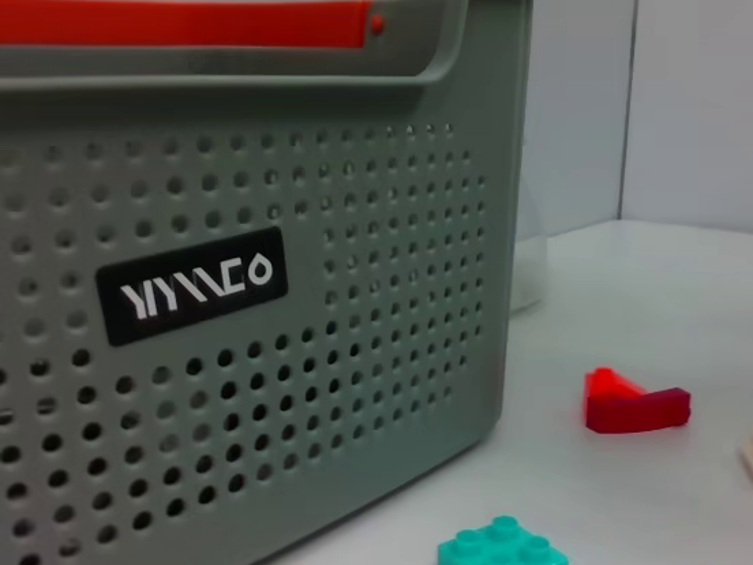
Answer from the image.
- the small black label near x=165, y=292 grasp width: 21 millimeters.
- camera range to the small black label near x=165, y=292: 227 millimeters.
- the small black label near x=165, y=292 actual length: 56 millimeters.
